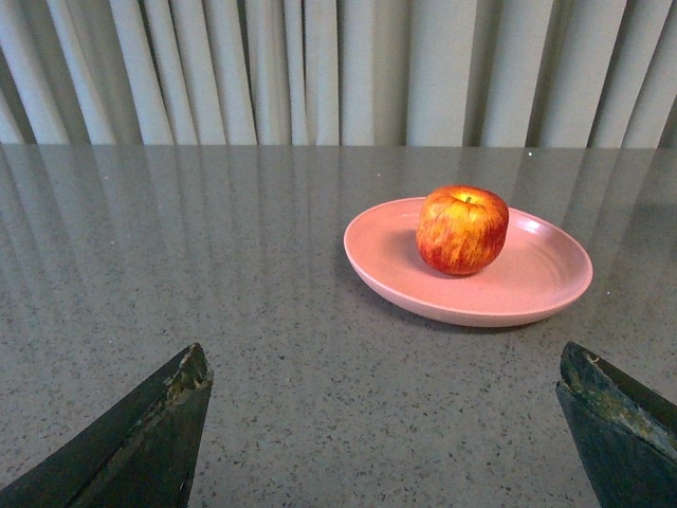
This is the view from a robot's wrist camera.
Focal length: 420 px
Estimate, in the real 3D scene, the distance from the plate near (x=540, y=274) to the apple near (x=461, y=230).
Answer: 91 mm
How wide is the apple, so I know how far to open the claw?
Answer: 67 mm
